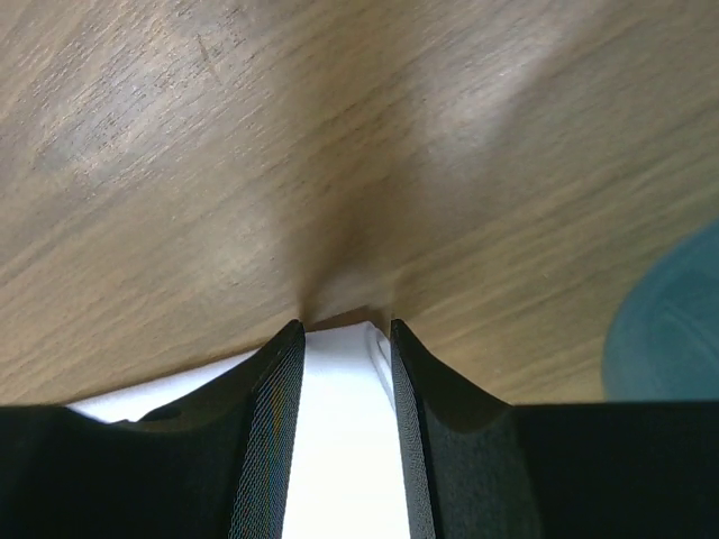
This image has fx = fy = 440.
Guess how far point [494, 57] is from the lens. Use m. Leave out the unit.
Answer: 0.105
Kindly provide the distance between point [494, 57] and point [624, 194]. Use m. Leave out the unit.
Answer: 0.057
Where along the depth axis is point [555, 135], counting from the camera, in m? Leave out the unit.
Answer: 0.116
